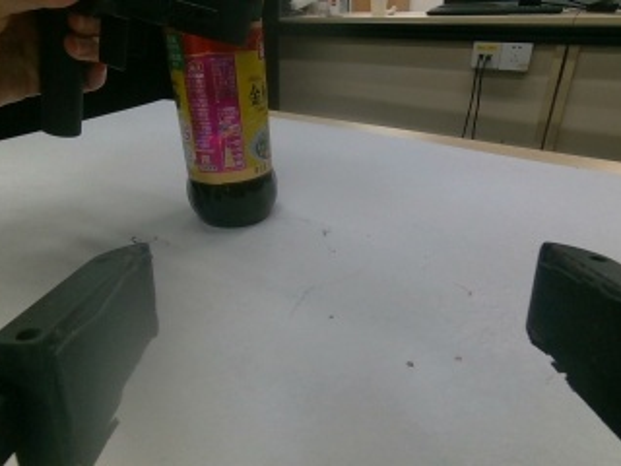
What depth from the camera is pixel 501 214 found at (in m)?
0.309

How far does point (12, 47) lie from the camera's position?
23.0 cm

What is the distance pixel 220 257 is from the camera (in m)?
0.266

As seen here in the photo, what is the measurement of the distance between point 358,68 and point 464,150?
1263 millimetres

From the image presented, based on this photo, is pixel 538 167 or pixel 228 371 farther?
pixel 538 167

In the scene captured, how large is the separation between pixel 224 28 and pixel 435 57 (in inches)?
54.57

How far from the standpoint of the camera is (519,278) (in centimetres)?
23.8

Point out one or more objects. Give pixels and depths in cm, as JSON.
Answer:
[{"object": "bottle", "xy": [228, 125], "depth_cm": 26.0}]

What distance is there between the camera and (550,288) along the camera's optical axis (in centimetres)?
9.0

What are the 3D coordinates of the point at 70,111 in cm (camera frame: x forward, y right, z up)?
(25.2, -14.5, 7.4)

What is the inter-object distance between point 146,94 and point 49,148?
0.844m

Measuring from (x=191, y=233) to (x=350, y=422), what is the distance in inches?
7.08

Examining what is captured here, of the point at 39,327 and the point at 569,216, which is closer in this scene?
the point at 39,327

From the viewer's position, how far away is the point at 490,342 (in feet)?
0.641

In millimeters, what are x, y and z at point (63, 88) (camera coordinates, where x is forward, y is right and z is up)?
(243, -145, 85)

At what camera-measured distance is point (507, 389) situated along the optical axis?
0.563 ft

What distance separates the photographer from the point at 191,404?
0.168 meters

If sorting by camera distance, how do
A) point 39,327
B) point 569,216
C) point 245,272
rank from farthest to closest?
point 569,216
point 245,272
point 39,327
